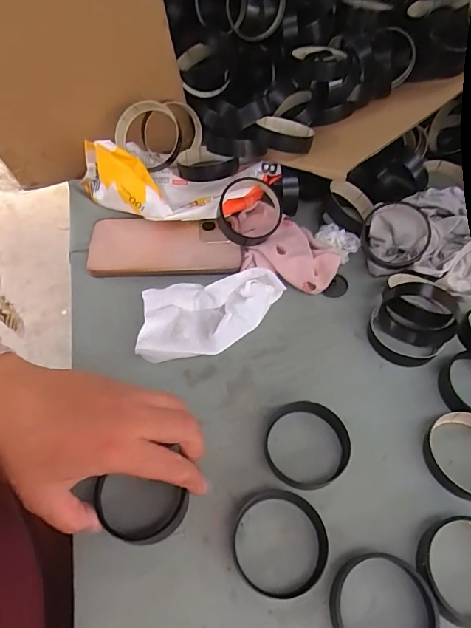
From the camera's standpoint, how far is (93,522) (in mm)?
300

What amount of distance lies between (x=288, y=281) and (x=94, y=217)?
24.0cm

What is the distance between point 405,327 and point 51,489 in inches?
13.21

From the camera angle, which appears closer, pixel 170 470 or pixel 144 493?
pixel 170 470

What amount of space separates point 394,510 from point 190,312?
0.804 ft

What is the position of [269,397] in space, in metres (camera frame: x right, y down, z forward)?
(0.031, 0.076, 0.384)

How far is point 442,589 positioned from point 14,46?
0.629 m

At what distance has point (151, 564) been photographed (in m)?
0.307

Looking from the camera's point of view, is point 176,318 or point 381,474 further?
point 176,318

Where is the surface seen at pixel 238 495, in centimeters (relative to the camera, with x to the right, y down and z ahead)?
(0.3, 14.4, 33.4)

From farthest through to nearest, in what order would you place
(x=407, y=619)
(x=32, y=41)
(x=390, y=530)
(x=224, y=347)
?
(x=32, y=41), (x=224, y=347), (x=390, y=530), (x=407, y=619)

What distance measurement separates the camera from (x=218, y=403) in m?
0.378

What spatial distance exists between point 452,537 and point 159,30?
512mm

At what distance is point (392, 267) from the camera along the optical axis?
451mm

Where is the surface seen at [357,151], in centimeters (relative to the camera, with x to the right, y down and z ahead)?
(12.4, -16.5, 42.8)

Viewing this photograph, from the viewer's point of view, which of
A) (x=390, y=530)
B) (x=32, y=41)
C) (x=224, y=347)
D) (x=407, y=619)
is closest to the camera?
(x=407, y=619)

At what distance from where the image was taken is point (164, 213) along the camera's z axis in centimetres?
44.5

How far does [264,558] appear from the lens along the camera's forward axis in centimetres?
31.1

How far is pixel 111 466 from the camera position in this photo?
27.8cm

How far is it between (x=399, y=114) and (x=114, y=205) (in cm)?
33.3

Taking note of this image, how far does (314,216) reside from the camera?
527mm

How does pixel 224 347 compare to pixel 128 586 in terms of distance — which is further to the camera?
pixel 224 347

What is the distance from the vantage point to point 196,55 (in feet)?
1.654
